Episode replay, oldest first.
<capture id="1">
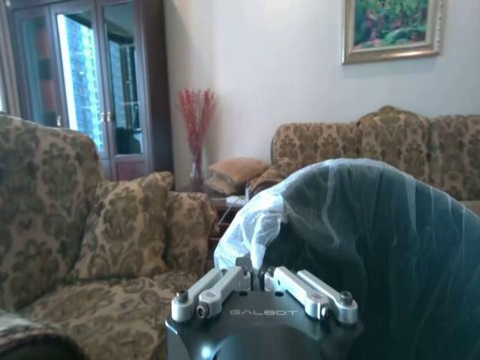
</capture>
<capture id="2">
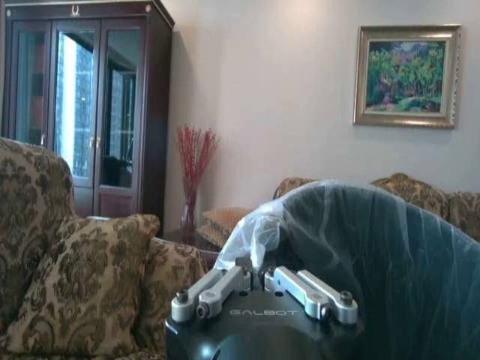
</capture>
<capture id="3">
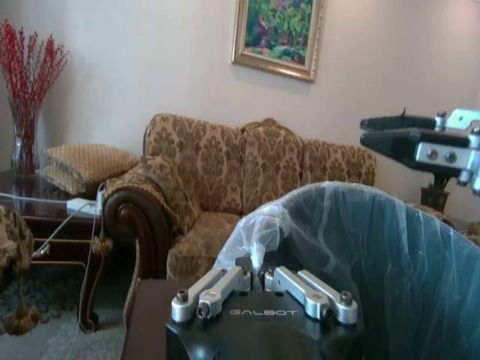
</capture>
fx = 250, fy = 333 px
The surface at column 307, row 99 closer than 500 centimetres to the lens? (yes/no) Yes
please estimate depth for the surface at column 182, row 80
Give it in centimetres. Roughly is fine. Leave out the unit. 208
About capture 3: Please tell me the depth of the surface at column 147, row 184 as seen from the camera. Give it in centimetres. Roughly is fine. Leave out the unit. 132
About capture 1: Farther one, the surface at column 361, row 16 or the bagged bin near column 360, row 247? surface at column 361, row 16
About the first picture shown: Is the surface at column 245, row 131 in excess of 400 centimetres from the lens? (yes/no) No
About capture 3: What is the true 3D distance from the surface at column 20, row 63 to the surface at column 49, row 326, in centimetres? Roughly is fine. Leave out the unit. 129
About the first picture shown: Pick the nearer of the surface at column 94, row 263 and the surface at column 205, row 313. surface at column 205, row 313
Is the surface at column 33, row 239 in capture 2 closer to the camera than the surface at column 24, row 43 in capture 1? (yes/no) Yes
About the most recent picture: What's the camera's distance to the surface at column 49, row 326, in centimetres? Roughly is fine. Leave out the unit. 133
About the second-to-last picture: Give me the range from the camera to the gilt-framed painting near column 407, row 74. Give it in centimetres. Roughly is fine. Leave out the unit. 214
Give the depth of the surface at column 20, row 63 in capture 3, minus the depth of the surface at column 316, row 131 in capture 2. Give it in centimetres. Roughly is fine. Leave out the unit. -66
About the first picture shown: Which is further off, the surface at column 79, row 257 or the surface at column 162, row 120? surface at column 162, row 120
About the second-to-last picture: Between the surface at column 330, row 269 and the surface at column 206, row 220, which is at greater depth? surface at column 206, row 220
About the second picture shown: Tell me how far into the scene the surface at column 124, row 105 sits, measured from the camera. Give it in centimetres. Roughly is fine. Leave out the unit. 220
